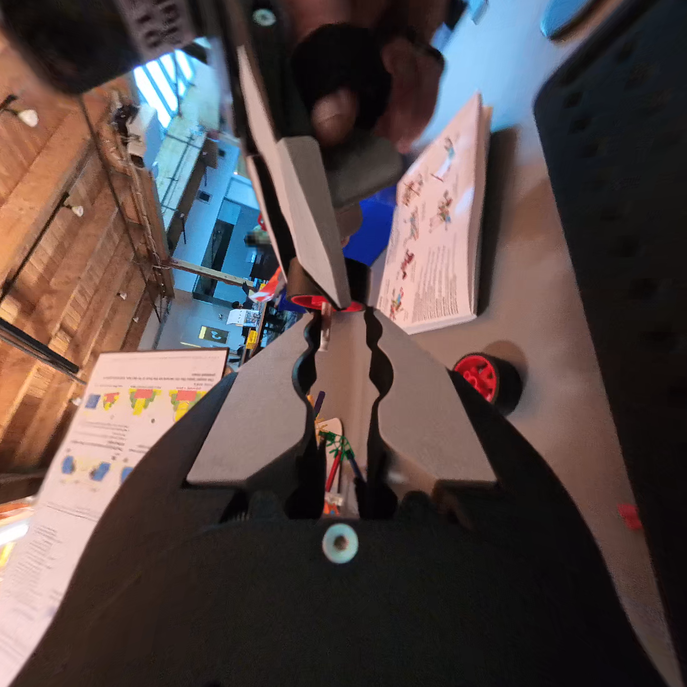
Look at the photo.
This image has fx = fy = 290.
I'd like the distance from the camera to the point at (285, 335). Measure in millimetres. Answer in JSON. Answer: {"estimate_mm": 112}
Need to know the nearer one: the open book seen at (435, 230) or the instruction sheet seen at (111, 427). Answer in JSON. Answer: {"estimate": "open book"}
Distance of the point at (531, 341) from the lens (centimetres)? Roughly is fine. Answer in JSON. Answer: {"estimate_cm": 18}
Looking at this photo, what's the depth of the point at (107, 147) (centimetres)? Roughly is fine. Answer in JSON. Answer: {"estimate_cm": 389}
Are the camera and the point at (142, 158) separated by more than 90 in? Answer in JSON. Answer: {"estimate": true}
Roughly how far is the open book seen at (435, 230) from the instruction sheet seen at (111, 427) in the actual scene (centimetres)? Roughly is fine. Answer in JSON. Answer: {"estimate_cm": 51}
